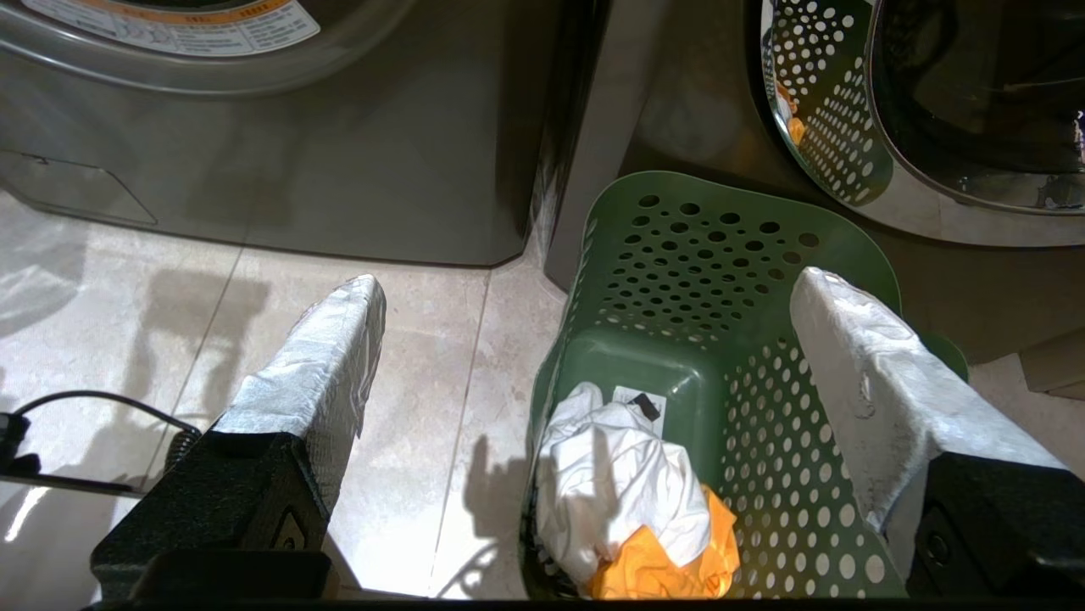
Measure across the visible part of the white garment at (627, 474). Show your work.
Physical span ≈ 15.6 cm
Opposite edges: (538, 492), (689, 463)
Span in pixels = sqrt((689 - 538)^2 + (492 - 463)^2) = 154 px
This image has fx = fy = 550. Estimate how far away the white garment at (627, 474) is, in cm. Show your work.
Distance = focal length * physical span / span in pixels = 550 * 15.6 / 154 = 55.7 cm
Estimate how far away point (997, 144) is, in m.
0.412
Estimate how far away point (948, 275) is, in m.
0.558
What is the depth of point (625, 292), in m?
0.637
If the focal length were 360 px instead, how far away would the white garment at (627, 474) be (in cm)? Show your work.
Distance = focal length * physical span / span in pixels = 360 * 15.6 / 154 = 36.5 cm
